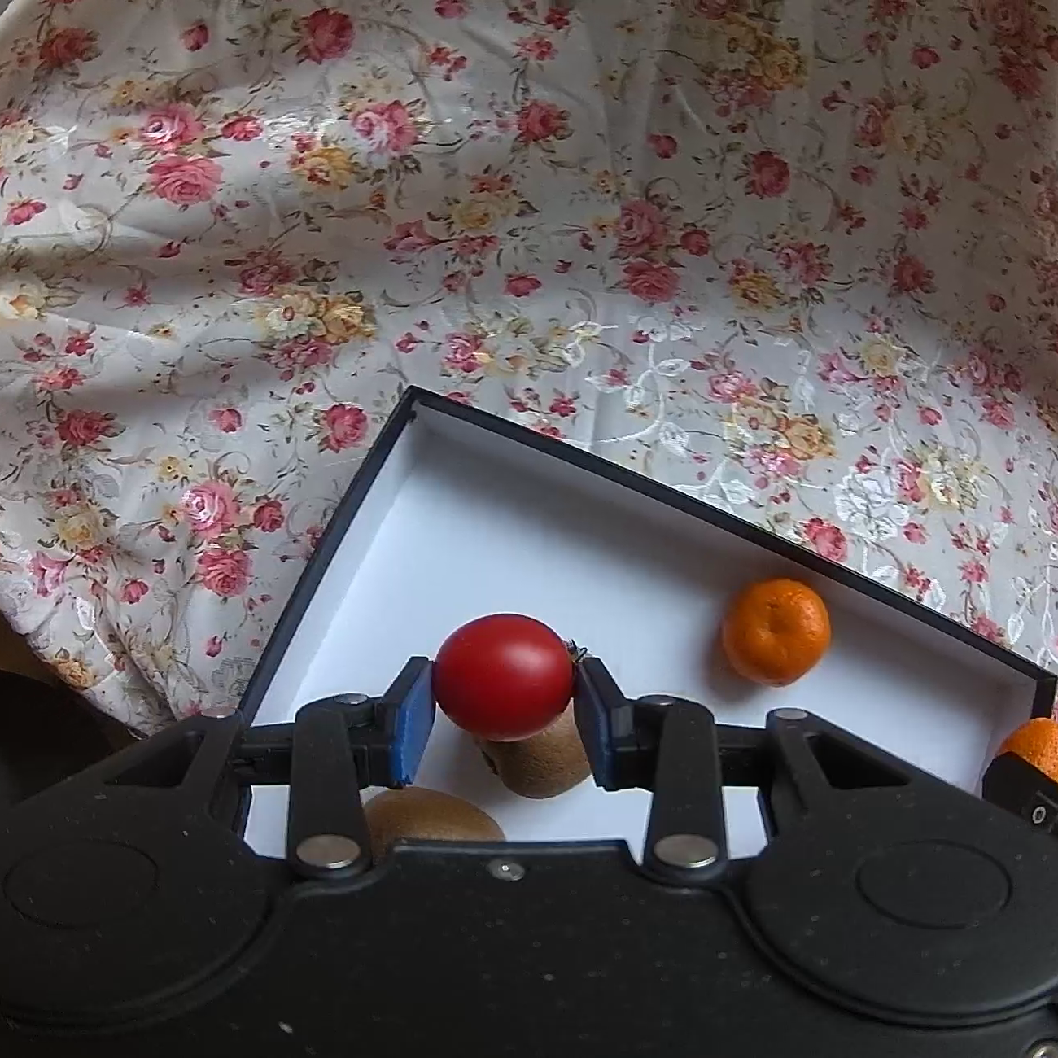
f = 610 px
closer to viewer the box seen at [465, 516] vs the small orange fruit seen at [777, 622]: small orange fruit
the red tomato seen at [501, 677] width (millimeters): 32
lens-to-red tomato seen at [501, 677] distance (millimeters): 136
